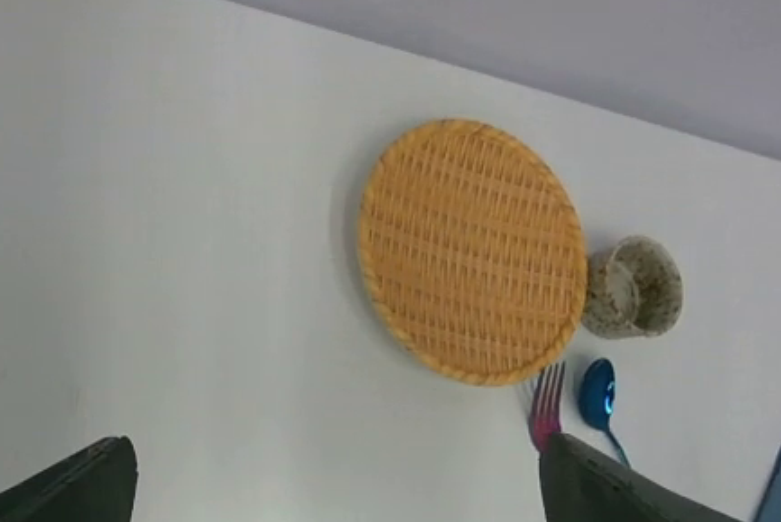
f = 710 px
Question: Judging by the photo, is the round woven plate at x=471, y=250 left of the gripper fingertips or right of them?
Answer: right

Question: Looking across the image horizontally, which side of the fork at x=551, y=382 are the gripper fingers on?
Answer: left

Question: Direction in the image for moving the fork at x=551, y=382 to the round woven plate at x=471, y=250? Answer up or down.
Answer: up

